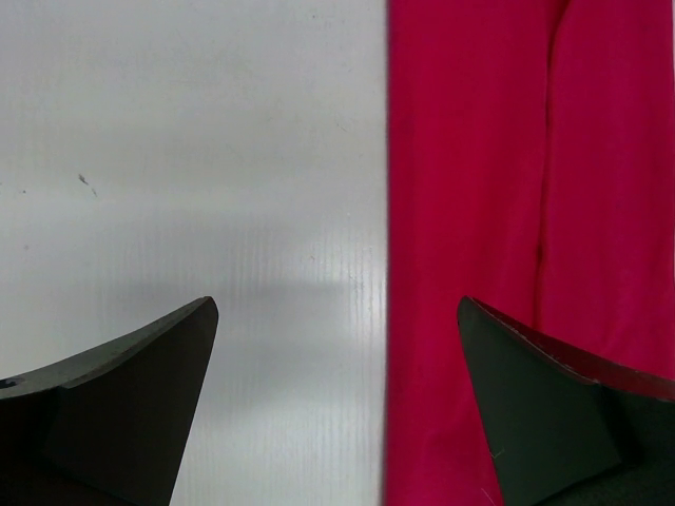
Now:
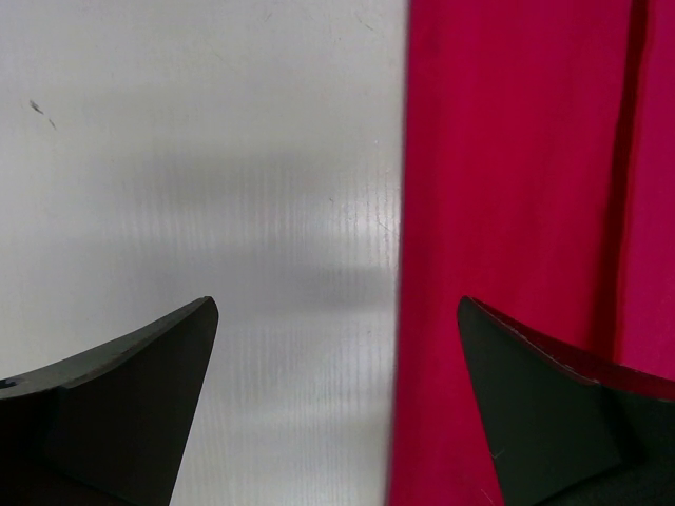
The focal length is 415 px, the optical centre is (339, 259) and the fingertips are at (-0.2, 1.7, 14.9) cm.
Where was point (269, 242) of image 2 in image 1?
[261, 291]
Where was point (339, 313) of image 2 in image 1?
[318, 349]
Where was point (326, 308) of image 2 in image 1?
[308, 345]
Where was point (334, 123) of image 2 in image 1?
[316, 199]
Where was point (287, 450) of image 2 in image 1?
[275, 470]
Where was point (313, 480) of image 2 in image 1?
[306, 496]
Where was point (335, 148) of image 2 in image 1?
[317, 218]
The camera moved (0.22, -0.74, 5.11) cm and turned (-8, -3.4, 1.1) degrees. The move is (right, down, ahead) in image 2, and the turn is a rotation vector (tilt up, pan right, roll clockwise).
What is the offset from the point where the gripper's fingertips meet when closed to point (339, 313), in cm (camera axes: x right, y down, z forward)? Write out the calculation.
In image 1: (318, 349)
Lens distortion: small
Without the rotation = (318, 349) rotated by (8, 3.4, -1.1) degrees = (344, 290)
Shift in y = 290 - 313 = -23 px
Pixels from centre = 290 - 259 = 31 px
Depth = (focal length * move down - pixels from centre * move ahead) / shift = (415 * (-0.74) - 31 * 5.11) / (-23) = (-307.1 - 158.41) / (-23) = -465.51 / (-23) = 20.2 cm
Right of the camera = (x - centre x) * depth / focal length = (339 - 339) * 20.2 / 415 = 0.0 cm
Down from the camera = (y - centre y) * depth / focal length = (313 - 259) * 20.2 / 415 = 2.6 cm
From the fingertips = (right, down, depth) - fingertips = (0.0, 2.6, 20.2) - (-0.2, 1.7, 14.9) = (0.2, 0.9, 5.3) cm
Would closing now pinch that exact spot? no
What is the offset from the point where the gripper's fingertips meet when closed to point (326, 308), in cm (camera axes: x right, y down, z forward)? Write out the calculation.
In image 1: (308, 345)
Lens distortion: small
Without the rotation = (308, 345) rotated by (8, 3.4, -1.1) degrees = (334, 286)
Shift in y = 286 - 308 = -22 px
Pixels from centre = 286 - 259 = 27 px
Depth = (focal length * move down - pixels from centre * move ahead) / shift = (415 * (-0.74) - 27 * 5.11) / (-22) = (-307.1 - 137.97) / (-22) = -445.07 / (-22) = 20.2 cm
Right of the camera = (x - centre x) * depth / focal length = (326 - 339) * 20.2 / 415 = -0.6 cm
Down from the camera = (y - centre y) * depth / focal length = (308 - 259) * 20.2 / 415 = 2.4 cm
From the fingertips = (right, down, depth) - fingertips = (-0.6, 2.4, 20.2) - (-0.2, 1.7, 14.9) = (-0.4, 0.7, 5.3) cm
Would closing now pinch that exact spot? no
